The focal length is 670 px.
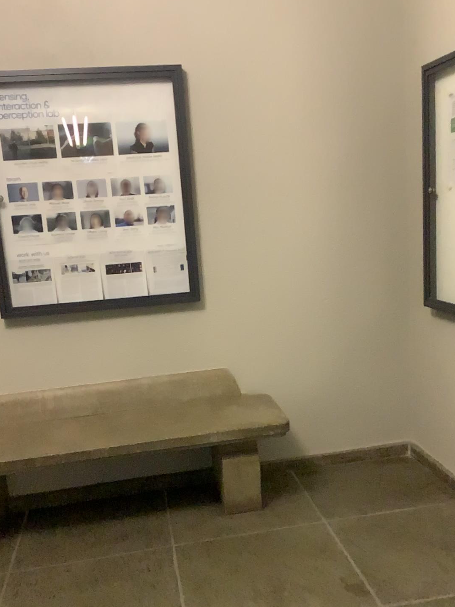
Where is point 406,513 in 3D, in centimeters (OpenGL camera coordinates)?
(81, -95, -299)

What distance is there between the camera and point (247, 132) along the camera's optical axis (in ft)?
11.0

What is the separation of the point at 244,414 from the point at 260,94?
61.6 inches

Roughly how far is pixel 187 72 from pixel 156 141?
0.37 meters

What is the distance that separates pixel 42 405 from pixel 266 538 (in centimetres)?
128

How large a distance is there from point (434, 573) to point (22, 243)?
2318mm

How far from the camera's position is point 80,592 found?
8.42ft

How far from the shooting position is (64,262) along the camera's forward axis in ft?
10.8

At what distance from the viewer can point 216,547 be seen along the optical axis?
2820mm

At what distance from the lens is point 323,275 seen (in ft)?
11.5

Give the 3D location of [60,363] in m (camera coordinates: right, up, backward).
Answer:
(-0.83, -0.30, -3.36)

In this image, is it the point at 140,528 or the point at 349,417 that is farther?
the point at 349,417

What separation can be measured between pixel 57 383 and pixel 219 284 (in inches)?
37.4

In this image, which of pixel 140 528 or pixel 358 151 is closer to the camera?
pixel 140 528

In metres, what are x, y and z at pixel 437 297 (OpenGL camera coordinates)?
(1.03, 0.03, -3.27)

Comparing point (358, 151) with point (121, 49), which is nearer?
point (121, 49)

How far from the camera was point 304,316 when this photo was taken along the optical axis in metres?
3.51

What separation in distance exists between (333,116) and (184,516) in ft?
6.86

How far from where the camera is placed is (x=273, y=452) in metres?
3.61

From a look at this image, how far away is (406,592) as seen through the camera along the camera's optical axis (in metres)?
2.39

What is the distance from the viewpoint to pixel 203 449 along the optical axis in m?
3.24
